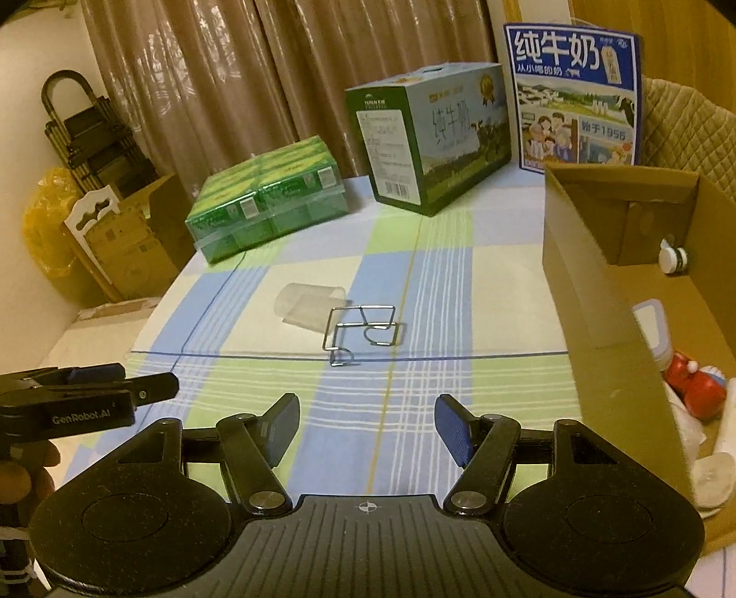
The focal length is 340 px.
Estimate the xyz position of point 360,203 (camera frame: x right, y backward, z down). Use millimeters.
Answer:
(-11, -580, -202)

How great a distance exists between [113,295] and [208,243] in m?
1.045

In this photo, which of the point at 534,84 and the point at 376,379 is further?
the point at 534,84

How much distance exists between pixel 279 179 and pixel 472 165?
31.2 centimetres

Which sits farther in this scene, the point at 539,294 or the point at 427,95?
the point at 427,95

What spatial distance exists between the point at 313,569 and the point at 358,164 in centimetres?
153.0

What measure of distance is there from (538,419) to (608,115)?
456mm

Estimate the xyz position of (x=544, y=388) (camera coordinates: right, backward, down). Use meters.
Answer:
(0.153, -0.264, 0.059)

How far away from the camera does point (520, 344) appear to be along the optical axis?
30.3 centimetres

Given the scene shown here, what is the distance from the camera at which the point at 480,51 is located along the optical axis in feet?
3.245

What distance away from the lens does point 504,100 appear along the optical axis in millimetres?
494

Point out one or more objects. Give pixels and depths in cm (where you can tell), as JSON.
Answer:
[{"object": "small white bottle", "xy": [673, 260]}, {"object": "open cardboard box", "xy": [598, 285], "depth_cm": 18.4}, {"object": "red toy", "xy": [695, 384]}, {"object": "cup", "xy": [309, 307], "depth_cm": 40.9}, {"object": "wire rack", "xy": [368, 333]}]

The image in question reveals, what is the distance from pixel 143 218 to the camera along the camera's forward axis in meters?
0.952

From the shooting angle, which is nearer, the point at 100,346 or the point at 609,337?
the point at 609,337

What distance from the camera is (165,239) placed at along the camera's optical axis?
104.1cm

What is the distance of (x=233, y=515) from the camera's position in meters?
0.054

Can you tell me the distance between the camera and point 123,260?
1069 mm

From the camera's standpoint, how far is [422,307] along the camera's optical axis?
368 millimetres
